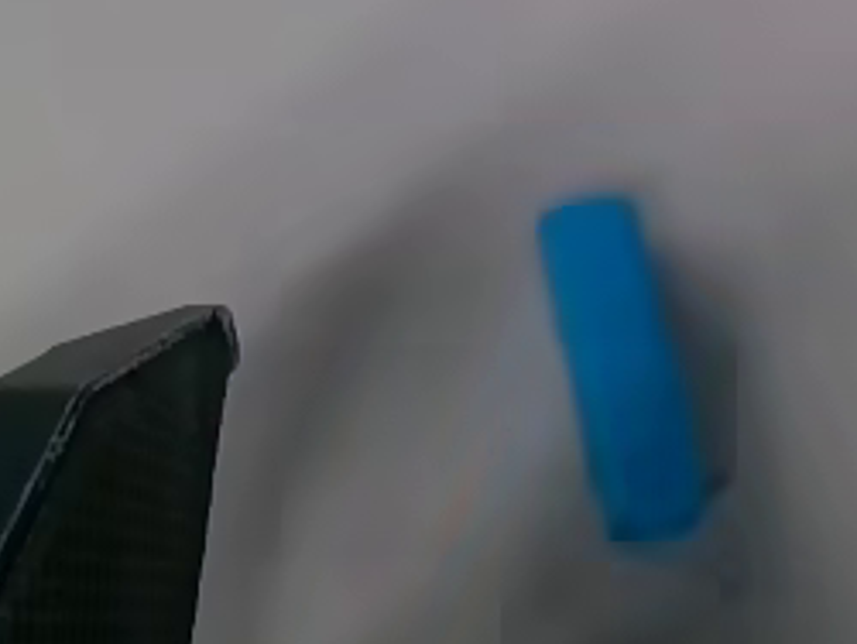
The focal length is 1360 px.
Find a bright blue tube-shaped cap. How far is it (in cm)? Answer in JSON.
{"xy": [632, 416], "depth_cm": 12.7}
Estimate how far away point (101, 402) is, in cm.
7.6
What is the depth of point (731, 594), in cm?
11.8
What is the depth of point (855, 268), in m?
0.136
